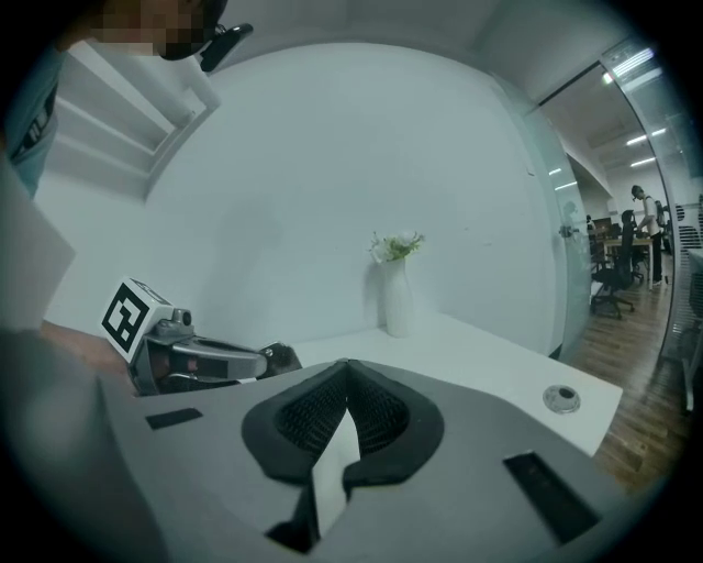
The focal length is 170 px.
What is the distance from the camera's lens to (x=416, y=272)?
605 millimetres

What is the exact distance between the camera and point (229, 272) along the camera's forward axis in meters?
0.550

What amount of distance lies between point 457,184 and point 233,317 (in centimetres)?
109.2

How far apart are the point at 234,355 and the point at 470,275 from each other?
0.805 meters

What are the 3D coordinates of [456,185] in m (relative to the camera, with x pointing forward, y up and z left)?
(0.606, 0.413, -0.471)

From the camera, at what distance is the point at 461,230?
61.4 cm

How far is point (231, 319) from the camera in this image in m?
0.557

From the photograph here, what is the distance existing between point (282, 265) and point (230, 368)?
47.3 centimetres

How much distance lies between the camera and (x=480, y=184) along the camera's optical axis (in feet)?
2.019

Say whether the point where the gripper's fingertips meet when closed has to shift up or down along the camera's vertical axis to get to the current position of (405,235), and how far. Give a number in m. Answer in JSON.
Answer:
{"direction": "up", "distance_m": 0.169}

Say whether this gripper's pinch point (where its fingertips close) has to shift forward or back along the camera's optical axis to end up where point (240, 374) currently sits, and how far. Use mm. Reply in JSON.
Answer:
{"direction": "forward", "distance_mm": 30}

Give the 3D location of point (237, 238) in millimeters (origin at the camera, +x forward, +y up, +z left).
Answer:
(547, 152, 422)

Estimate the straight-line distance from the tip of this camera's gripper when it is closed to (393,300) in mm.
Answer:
407

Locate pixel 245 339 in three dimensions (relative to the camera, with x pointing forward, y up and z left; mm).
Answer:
(565, -237, 408)

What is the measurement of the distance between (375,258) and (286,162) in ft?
1.690

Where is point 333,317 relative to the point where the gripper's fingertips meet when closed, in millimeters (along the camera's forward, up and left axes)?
(483, -87, 54)

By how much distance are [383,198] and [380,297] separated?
37.3cm

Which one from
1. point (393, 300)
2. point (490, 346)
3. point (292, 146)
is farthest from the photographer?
point (292, 146)

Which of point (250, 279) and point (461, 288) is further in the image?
point (461, 288)

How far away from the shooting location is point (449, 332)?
43.9 centimetres

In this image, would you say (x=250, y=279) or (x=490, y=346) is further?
(x=250, y=279)

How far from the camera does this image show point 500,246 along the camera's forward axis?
633mm

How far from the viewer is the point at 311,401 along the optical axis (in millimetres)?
72

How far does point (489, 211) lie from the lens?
0.623 m

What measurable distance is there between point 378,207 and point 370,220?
0.200ft

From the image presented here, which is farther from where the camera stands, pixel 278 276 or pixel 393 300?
pixel 278 276

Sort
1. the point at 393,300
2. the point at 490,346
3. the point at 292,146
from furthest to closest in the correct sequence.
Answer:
the point at 292,146, the point at 393,300, the point at 490,346
